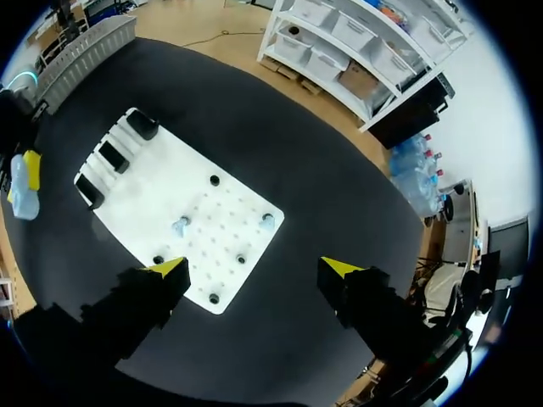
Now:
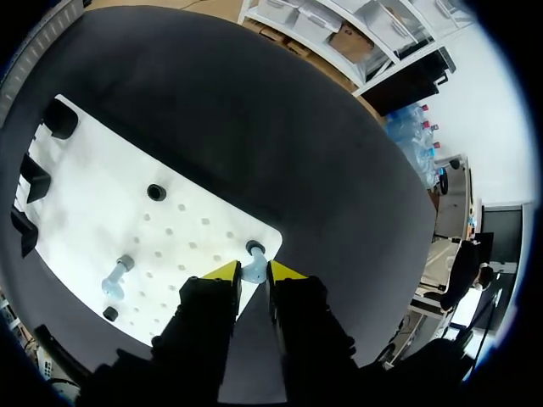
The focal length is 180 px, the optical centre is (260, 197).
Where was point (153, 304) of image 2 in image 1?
[196, 253]
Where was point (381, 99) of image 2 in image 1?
[386, 133]
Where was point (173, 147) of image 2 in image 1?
[224, 158]
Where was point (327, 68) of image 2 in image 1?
[336, 105]
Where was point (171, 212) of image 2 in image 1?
[221, 193]
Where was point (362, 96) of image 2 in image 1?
[369, 130]
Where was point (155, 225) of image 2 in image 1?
[210, 199]
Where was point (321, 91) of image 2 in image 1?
[314, 130]
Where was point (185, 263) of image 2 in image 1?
[225, 224]
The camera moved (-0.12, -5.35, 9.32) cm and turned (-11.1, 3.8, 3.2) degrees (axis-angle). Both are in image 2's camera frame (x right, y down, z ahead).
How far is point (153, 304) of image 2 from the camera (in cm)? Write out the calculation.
In image 1: (196, 253)
Lens distortion: too large to triangulate
Depth ≈ 10.5 cm
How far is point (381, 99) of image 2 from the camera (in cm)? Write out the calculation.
In image 1: (386, 133)
Lens distortion: too large to triangulate
Depth ≈ 109.5 cm
